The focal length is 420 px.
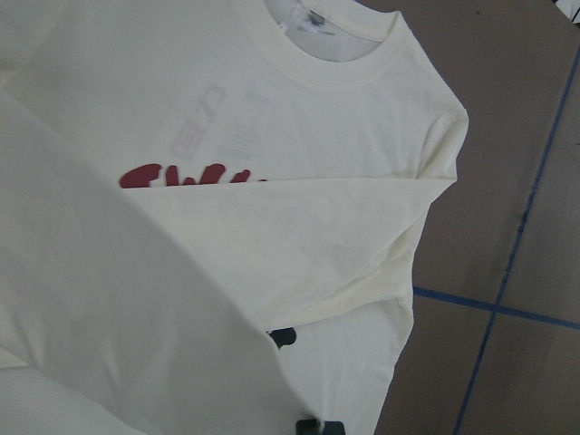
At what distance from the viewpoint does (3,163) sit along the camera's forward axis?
215mm

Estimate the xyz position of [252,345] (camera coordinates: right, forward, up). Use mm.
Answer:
(-17, 188, -56)

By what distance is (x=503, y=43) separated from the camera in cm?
51.2

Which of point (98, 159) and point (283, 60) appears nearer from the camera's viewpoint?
point (98, 159)

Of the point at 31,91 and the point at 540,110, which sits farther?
the point at 540,110

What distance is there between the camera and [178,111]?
0.331 meters

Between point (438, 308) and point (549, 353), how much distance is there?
0.307m

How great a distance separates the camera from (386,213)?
1.465ft

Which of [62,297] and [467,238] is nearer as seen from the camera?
[62,297]

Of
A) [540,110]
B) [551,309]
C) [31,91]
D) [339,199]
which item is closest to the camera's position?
[31,91]

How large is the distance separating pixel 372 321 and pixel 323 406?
105mm

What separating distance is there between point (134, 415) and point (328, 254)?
0.247 metres

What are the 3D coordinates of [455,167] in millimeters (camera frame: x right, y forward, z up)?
(187, 479, 60)

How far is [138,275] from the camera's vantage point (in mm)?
202

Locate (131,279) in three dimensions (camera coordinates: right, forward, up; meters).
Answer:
(-0.076, 0.202, -0.029)

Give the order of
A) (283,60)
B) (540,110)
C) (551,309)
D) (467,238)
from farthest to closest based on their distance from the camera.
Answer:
(551,309), (540,110), (467,238), (283,60)

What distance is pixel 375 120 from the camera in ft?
1.414

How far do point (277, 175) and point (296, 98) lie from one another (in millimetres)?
72

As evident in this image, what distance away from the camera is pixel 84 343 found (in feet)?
0.686

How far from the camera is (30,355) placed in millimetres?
219

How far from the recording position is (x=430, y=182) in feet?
1.522

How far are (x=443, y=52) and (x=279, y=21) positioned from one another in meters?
0.206

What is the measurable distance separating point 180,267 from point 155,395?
0.064 meters
